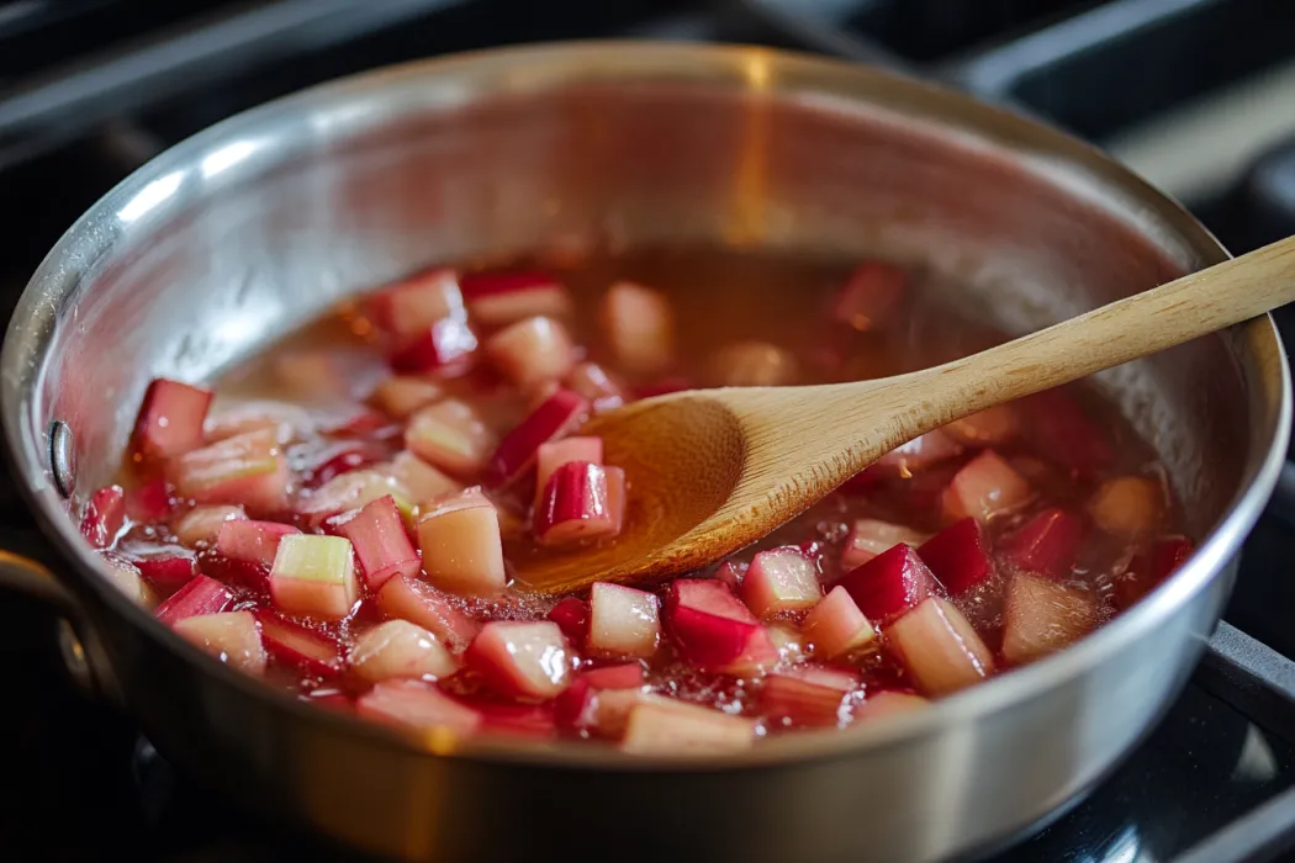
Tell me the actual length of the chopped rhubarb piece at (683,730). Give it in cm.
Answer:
approx. 2.4 cm
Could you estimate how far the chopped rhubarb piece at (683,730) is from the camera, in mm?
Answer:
approx. 423 mm
